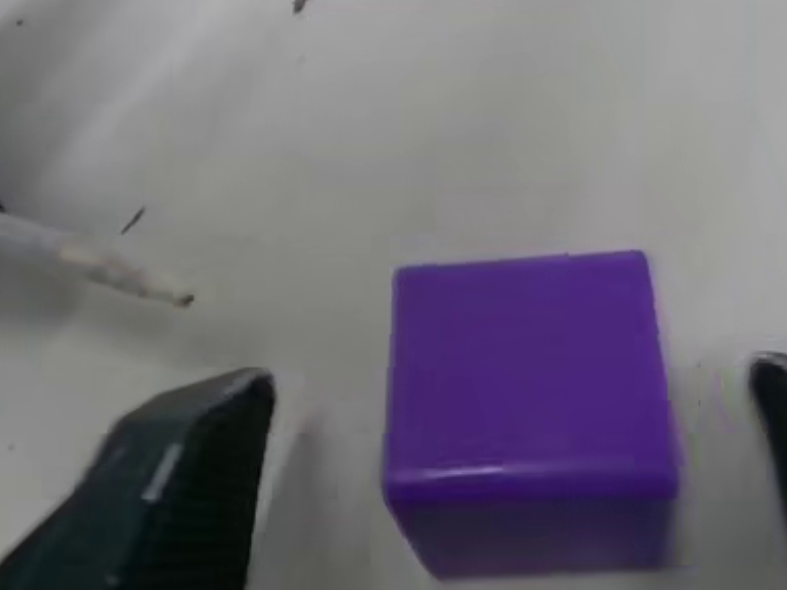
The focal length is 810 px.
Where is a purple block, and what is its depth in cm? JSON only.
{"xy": [530, 407], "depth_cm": 8.3}
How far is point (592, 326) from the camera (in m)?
0.087
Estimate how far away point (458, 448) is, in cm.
8.1
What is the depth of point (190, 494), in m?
0.073
